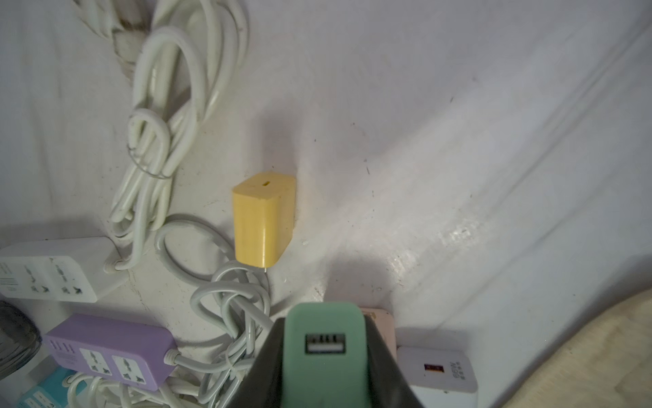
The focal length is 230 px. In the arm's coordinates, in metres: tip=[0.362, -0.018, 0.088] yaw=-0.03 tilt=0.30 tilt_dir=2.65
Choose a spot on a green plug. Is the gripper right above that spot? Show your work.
Green plug: pixel (326, 374)
Spot straight below the gripper: (351, 243)
Gap right in the image ≈ 0.008 m (measured in the arm's xy plane; from this camera angle, the point appears left of the landing spot)
Gap up in the image ≈ 0.008 m (measured in the arm's xy plane; from this camera angle, the point appears below the landing spot)
Image right, in the arm's axes = (cos(yaw), sin(yaw)) = (cos(-0.03), sin(-0.03)) = (1.000, -0.030)
Image up, in the arm's axes = (-sin(yaw), cos(yaw)) = (0.030, 1.000)
Move = gap right × image right + gap up × image up = 0.008 × (1.000, -0.030) + 0.008 × (0.030, 1.000) = (0.008, 0.008) m
New position = tip + move = (0.362, -0.018) + (0.008, 0.008) = (0.370, -0.010) m
Length of the move = √(0.008² + 0.008²) = 0.011 m
Lined up (within 0.02 m)? 0.011 < 0.02, so yes
